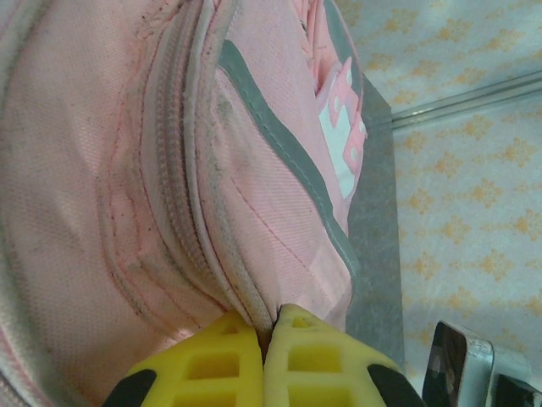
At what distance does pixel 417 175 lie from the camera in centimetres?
75.2

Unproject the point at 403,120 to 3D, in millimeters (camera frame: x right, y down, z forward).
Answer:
(321, -196, 778)

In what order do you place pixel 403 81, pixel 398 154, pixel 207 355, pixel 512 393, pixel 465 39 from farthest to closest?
pixel 398 154 > pixel 403 81 > pixel 465 39 > pixel 512 393 > pixel 207 355

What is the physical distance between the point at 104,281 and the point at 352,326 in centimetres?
45.3

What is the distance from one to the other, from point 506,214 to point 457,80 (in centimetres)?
27.7

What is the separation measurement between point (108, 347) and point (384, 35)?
0.616 meters

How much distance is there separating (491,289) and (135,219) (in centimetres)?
71.3

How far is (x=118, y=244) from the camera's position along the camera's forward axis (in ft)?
0.284

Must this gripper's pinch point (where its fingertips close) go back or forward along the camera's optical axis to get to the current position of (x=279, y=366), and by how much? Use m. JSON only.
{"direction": "back", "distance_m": 0.031}

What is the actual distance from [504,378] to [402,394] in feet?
0.314

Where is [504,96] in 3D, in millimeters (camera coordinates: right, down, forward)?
(469, -214, 652)

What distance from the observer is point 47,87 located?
0.079 meters

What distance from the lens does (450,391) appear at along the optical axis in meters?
0.142

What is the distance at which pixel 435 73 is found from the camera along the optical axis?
641 mm

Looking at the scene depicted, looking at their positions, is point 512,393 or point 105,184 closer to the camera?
point 105,184

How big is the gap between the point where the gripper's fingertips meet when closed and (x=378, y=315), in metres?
0.522

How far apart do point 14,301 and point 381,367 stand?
0.077 meters

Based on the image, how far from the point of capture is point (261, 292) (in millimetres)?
82

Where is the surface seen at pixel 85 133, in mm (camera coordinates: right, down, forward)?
(-47, -18, 85)

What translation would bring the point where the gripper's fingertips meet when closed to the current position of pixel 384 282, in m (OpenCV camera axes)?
(0.208, 0.105, 0.498)

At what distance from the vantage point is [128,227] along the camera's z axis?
87mm

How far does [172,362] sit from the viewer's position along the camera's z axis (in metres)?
0.065

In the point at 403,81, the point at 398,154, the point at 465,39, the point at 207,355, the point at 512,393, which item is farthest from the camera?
the point at 398,154

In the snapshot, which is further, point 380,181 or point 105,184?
point 380,181

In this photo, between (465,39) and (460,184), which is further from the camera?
(460,184)

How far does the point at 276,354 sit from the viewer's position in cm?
6.6

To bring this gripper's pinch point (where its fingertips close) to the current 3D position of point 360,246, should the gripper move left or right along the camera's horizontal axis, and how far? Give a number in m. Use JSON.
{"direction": "right", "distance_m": 0.148}
